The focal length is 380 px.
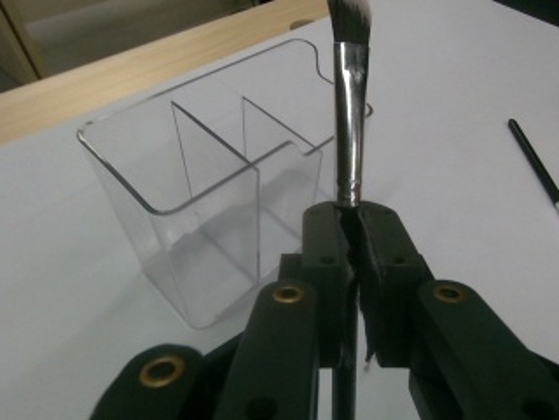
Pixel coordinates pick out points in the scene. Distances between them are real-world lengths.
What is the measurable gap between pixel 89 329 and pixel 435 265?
0.204 metres

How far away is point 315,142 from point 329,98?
3.5 centimetres

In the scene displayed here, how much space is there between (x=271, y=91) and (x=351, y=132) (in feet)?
0.471

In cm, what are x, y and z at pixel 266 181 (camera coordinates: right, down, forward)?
(-0.5, -1.2, 16.0)

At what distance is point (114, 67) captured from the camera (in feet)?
1.288

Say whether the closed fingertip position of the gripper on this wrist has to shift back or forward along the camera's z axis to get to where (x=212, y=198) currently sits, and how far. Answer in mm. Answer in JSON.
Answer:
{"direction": "forward", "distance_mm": 29}

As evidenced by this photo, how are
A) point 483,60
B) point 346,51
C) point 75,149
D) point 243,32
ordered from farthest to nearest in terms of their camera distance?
point 243,32, point 483,60, point 75,149, point 346,51

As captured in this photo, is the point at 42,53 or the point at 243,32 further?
the point at 42,53

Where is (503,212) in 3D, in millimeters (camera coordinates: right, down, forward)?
(167, 2, 268)

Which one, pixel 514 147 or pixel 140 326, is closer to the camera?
pixel 140 326

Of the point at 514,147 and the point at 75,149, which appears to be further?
the point at 514,147

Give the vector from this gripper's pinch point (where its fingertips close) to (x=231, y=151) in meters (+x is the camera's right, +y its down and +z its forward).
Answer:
(-0.039, -0.031, 0.047)

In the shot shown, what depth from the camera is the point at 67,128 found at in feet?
0.987

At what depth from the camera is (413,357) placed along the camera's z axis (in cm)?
7.3

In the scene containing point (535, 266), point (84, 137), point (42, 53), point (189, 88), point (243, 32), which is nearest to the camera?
point (84, 137)

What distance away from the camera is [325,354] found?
0.075 m

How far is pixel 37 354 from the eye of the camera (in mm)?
197

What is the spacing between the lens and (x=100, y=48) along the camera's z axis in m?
1.552

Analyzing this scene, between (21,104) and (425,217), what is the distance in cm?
35.8

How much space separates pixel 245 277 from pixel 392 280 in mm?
139

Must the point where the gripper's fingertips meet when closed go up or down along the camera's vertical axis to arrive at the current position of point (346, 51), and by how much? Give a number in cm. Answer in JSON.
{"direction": "up", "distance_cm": 4.1}

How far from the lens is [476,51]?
16.38 inches

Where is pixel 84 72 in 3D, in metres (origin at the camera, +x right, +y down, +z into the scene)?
(-0.190, -0.135, 0.386)

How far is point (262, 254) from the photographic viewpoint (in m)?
0.200

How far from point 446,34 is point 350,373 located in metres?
0.465

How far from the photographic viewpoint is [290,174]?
17.0 centimetres

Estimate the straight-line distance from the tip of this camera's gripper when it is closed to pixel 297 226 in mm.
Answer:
102
